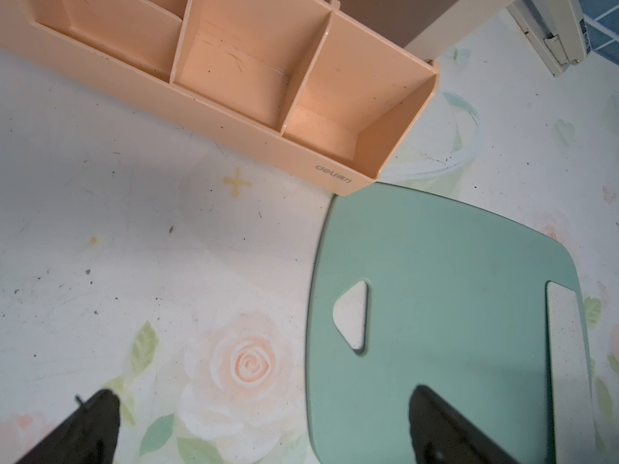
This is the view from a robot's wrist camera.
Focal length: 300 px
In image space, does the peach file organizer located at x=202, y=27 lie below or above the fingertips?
Above
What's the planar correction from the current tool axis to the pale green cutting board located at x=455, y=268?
Right 0.193 metres, down 0.096 metres
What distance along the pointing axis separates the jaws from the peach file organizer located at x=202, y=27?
0.188 metres
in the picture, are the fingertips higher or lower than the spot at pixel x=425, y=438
Higher
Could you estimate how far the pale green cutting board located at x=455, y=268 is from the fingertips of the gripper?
0.285 metres
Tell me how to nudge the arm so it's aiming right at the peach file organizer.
Left 0.046 metres, up 0.103 metres
